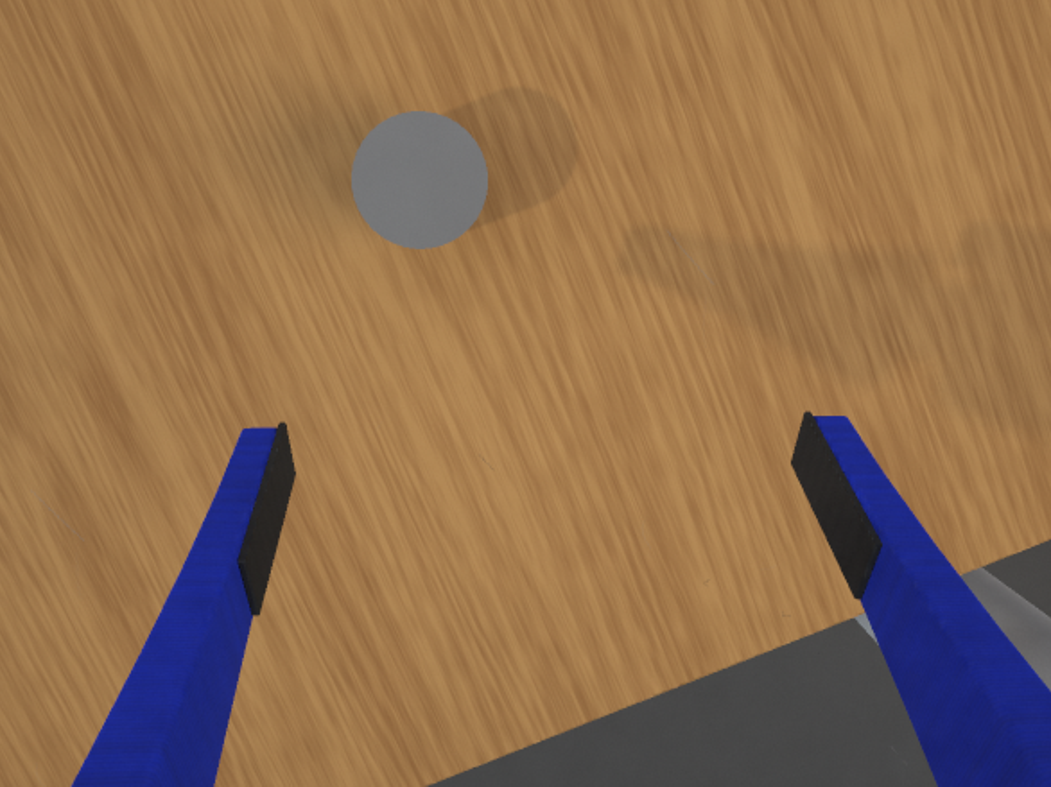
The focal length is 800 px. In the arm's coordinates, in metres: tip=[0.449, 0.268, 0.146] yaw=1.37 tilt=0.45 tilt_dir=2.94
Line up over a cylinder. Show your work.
Cylinder: at (420, 180)
Spot straight below the gripper: (518, 339)
Error right in the image ≈ -0.023 m
Error up in the image ≈ 0.043 m
Image right, in the arm's axes = (cos(yaw), sin(yaw)) = (cos(1.37), sin(1.37)) = (0.199, 0.980)
Image up, in the arm's axes = (-sin(yaw), cos(yaw)) = (-0.980, 0.199)
Move = error right * image right + error up * image up = -0.023 * (0.199, 0.980) + 0.043 * (-0.980, 0.199) = (-0.047, -0.014) m
Target = tip + move = (0.449, 0.268) + (-0.047, -0.014) = (0.402, 0.254) m
Distance to move = sqrt((-0.047)^2 + (-0.014)^2) = 0.049 m
Lined up already (within 0.02 m)? 0.049 >= 0.02, so no
